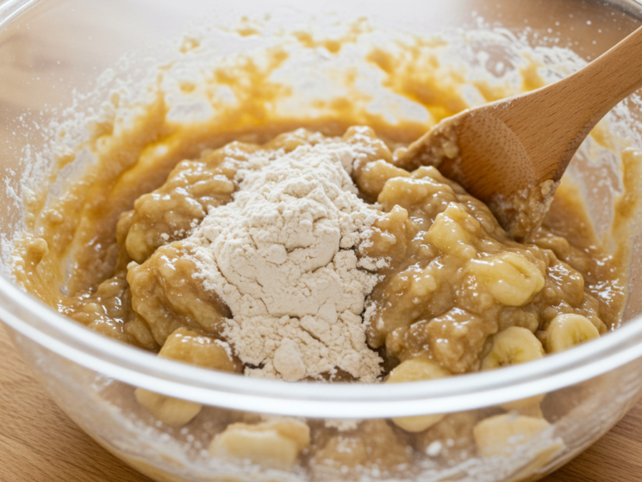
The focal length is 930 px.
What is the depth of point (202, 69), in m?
0.354
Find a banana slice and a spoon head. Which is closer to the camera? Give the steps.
Banana slice: pixel (193, 356), depth: about 25.2 cm
Spoon head: pixel (489, 165), depth: about 30.5 cm
Depths: 25.2 < 30.5
Answer: banana slice
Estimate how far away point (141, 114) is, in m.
0.345
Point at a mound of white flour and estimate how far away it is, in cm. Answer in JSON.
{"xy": [292, 265], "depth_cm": 26.5}
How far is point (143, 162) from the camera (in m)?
0.346
